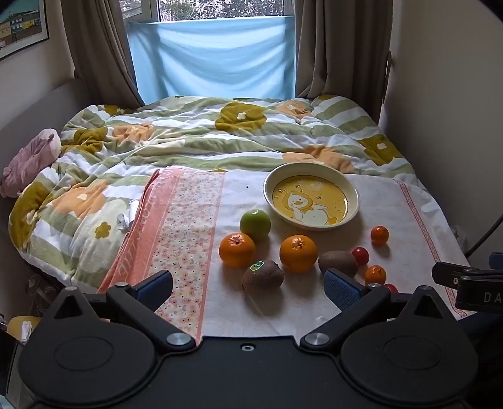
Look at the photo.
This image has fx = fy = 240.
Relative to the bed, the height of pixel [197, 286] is 0.000 m.
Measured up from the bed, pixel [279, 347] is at 0.265 m.
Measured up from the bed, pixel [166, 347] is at 0.268 m.
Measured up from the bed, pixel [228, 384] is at 0.275 m.
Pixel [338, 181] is 0.017 m above the bed.
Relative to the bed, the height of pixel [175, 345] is 0.268 m.
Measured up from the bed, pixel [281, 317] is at 0.000 m.
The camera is 0.335 m above the bed.
